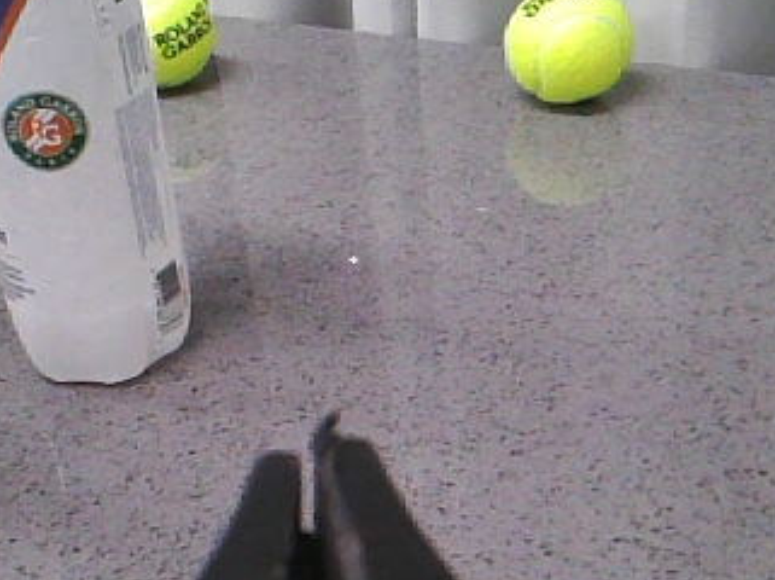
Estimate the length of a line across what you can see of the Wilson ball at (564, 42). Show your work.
True size ≈ 6.9 cm
Edge pixels: (505, 42), (633, 42)
Size in the image = 633 - 505 = 128 px
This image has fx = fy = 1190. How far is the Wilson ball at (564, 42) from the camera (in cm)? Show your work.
Depth = focal length * true size / size in the image = 1190 * 6.9 / 128 = 64.1 cm
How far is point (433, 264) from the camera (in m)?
0.536
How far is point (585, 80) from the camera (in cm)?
64.7
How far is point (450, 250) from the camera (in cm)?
54.7
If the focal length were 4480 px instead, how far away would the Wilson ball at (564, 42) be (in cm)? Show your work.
Depth = focal length * true size / size in the image = 4480 * 6.9 / 128 = 241.5 cm
